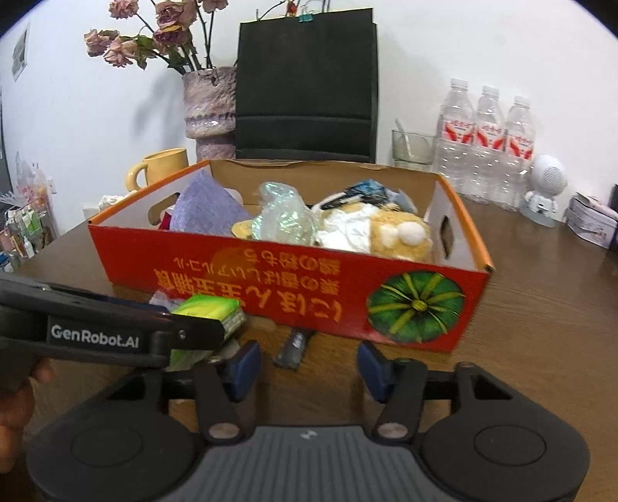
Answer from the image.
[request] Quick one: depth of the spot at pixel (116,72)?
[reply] Roughly 59cm
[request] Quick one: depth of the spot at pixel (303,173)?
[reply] Roughly 37cm
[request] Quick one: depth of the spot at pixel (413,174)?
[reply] Roughly 33cm
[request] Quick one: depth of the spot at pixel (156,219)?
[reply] Roughly 31cm
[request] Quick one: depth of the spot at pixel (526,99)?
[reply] Roughly 33cm
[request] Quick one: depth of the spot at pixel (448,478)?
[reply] Roughly 4cm
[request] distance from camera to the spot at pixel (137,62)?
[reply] Roughly 38cm
